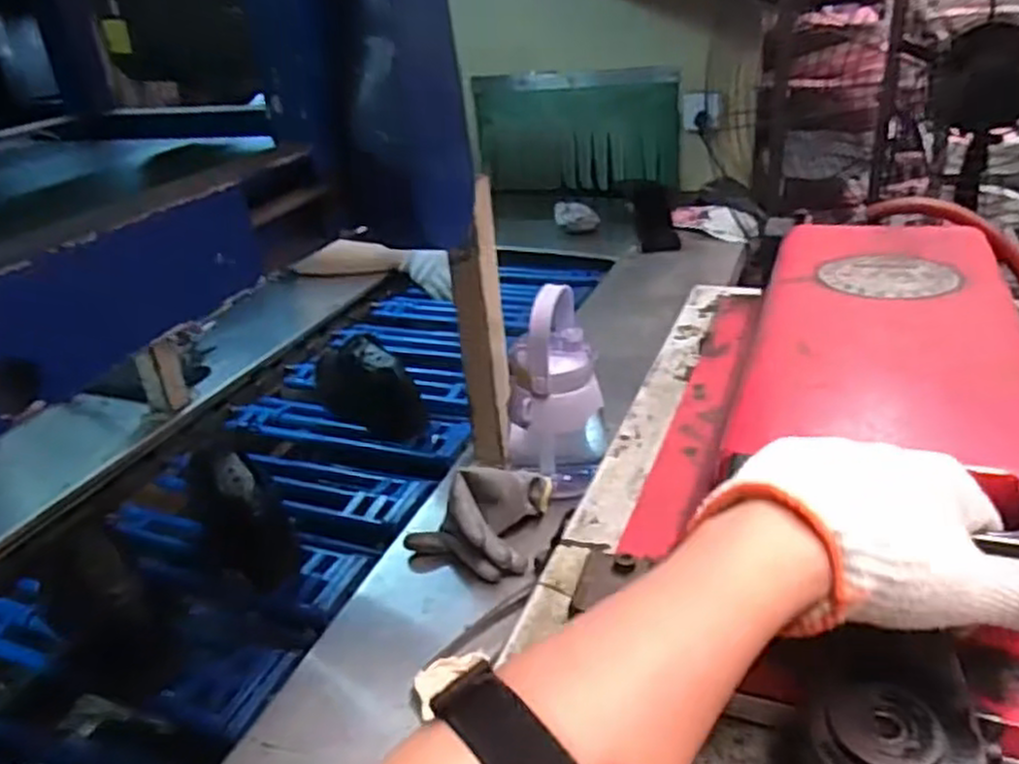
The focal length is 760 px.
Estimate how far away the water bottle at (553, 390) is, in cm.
83.5
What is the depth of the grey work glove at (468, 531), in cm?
77.6
